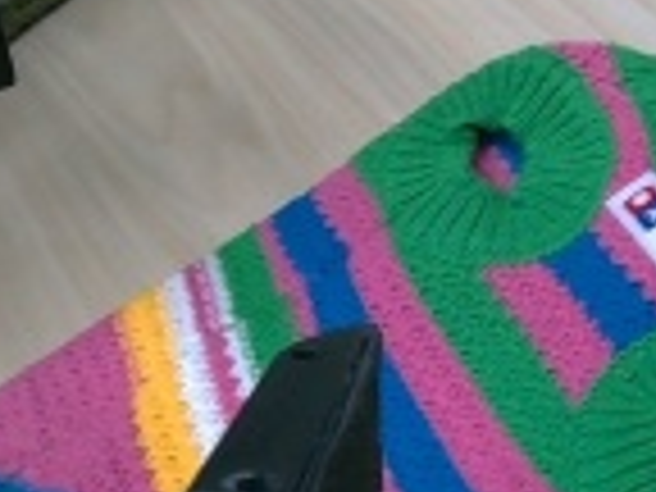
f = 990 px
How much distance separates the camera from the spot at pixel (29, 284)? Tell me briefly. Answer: Close to 327 mm.
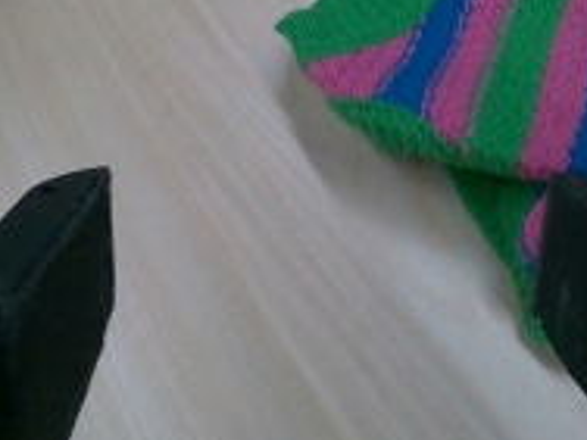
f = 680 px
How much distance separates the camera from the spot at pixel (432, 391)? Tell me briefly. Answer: Close to 202 mm.
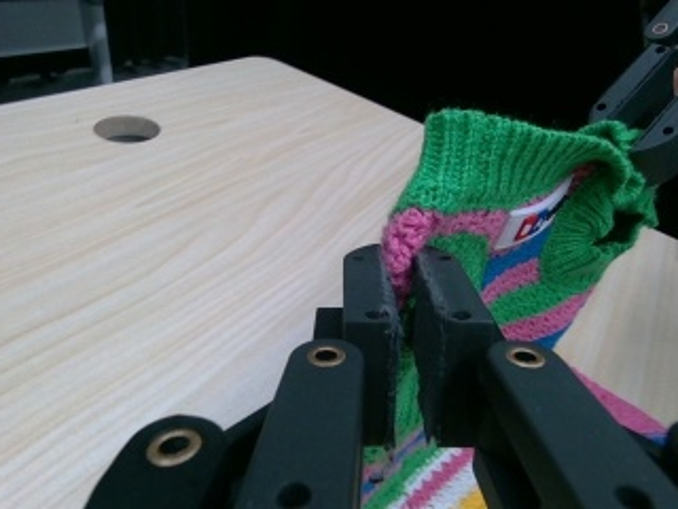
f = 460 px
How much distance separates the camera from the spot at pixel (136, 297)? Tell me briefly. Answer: Close to 247 mm.
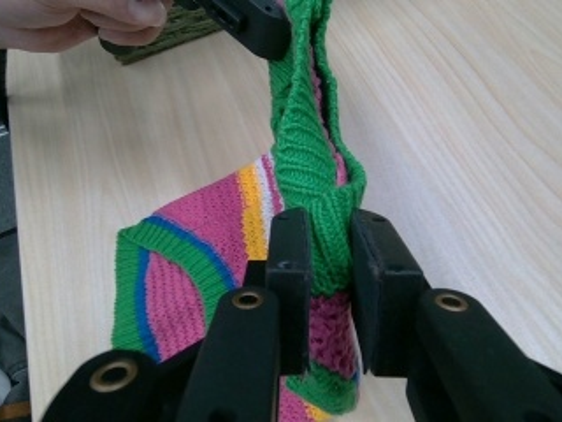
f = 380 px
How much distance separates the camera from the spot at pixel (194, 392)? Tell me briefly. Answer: Close to 47 mm.
